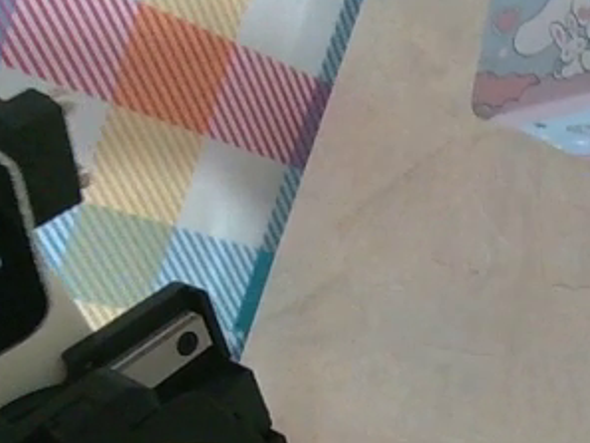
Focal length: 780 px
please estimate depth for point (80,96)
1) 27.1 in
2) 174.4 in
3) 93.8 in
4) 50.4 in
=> 1
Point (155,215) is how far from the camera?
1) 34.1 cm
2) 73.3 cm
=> 2
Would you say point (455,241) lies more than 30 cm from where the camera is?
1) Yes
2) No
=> 1
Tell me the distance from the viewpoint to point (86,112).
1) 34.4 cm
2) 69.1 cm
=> 2
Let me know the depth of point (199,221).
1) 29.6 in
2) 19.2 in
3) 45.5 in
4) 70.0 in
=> 1
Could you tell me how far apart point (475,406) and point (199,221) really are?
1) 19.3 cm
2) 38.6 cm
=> 2
